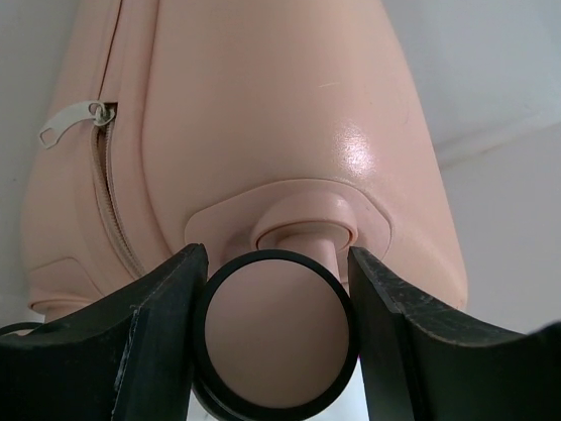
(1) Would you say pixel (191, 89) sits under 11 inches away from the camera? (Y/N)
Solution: Y.
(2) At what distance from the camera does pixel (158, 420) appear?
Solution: Roughly 3.7 inches.
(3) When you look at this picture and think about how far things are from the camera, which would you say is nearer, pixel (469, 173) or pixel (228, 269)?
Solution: Pixel (228, 269).
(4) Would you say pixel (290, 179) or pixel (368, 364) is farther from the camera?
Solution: Pixel (290, 179).
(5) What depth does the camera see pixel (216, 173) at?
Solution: Roughly 6.4 inches.
